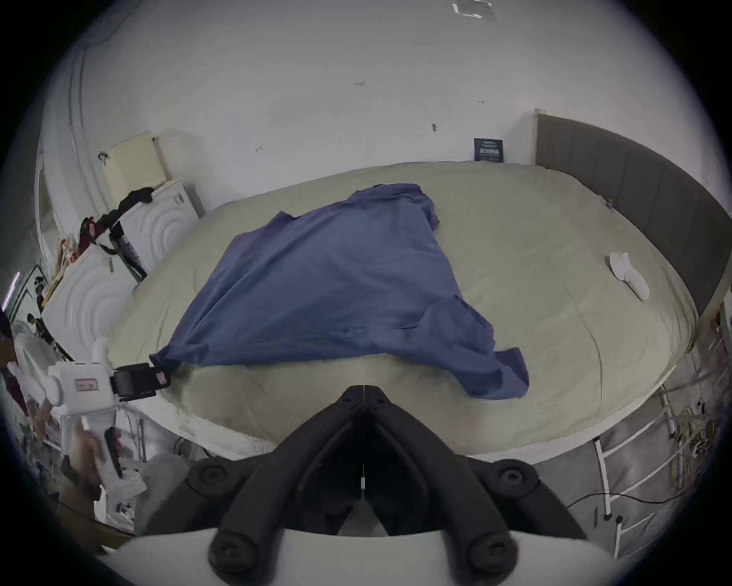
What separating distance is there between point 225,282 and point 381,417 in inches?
18.35

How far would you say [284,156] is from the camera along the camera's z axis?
3.351 ft

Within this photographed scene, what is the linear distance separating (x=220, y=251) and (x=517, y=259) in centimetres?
78.1

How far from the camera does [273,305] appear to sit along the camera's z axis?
34.7 centimetres

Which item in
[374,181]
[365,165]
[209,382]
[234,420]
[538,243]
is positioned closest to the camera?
[234,420]

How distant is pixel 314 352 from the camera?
0.272m

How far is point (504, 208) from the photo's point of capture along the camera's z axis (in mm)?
464

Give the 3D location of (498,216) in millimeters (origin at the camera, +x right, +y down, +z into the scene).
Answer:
(323, -189, 443)

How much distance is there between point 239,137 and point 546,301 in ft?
5.045

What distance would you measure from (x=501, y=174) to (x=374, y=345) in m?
0.865

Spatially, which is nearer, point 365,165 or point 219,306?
point 219,306

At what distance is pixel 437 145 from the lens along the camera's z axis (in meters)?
0.933

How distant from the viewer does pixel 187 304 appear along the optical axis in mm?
423

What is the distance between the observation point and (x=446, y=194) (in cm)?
56.8

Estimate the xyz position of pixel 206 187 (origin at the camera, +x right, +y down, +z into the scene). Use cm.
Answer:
(-112.9, -74.5, 113.5)

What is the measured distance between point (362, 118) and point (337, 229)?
0.838 meters

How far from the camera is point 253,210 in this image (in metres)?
0.838

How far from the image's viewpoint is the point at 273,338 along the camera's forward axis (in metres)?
0.299

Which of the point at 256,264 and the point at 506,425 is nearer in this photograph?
the point at 506,425

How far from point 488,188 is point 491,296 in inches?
19.18

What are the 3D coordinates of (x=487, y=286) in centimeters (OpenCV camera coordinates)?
(19.0, -1.1, 30.5)

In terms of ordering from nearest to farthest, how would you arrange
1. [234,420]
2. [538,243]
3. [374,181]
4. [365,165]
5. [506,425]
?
1. [506,425]
2. [234,420]
3. [538,243]
4. [374,181]
5. [365,165]

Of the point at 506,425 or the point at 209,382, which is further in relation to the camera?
the point at 209,382
